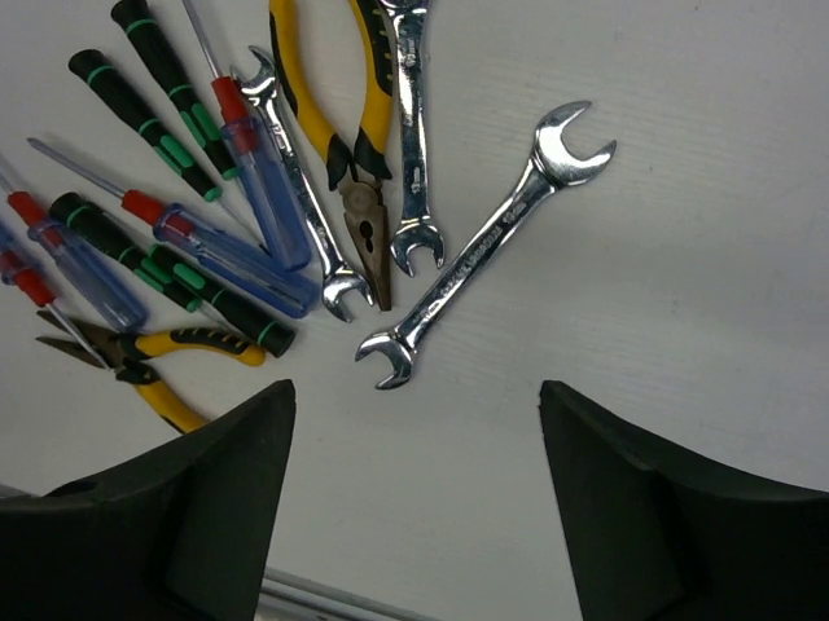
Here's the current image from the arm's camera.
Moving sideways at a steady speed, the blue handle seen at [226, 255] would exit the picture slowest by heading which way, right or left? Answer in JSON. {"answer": "right"}
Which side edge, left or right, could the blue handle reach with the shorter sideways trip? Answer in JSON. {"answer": "left"}
